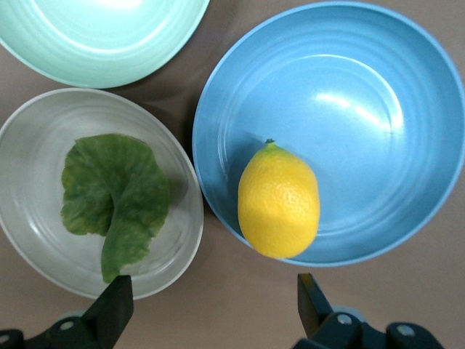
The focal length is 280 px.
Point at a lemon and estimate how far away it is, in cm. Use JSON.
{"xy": [278, 199], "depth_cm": 18.7}
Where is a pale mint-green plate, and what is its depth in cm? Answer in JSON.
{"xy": [97, 43], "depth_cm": 22.6}
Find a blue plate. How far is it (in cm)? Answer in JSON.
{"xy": [351, 86], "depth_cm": 21.3}
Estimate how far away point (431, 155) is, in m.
0.212
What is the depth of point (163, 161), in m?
0.246
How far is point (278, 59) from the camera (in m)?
0.209
